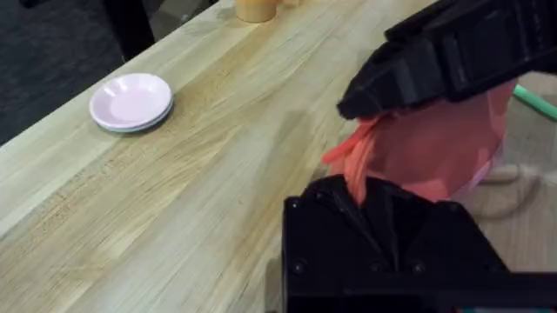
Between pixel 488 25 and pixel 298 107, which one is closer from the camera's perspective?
pixel 488 25

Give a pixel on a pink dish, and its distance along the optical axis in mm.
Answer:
[131, 99], 333 mm

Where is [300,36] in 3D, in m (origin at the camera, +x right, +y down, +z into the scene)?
(0.033, -0.164, 0.423)

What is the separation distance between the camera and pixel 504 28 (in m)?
0.13

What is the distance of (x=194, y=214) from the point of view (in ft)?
0.87

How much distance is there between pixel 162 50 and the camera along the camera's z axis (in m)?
0.40

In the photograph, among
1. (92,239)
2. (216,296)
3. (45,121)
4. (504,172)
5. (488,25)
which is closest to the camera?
(488,25)

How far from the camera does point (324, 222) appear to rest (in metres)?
0.15

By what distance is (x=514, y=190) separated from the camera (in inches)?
11.16

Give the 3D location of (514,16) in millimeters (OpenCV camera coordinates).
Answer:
(98, -59, 130)

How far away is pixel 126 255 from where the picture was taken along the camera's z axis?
0.24m

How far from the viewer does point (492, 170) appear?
0.30 m

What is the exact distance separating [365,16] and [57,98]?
1662 millimetres

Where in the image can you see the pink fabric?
(435, 143)

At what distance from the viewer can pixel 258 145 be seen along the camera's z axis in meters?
0.31

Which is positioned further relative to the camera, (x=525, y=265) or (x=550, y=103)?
(x=550, y=103)

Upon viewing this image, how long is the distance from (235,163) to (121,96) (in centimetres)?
14.8

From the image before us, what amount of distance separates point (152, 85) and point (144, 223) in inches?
6.13

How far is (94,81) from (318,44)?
1.62 metres
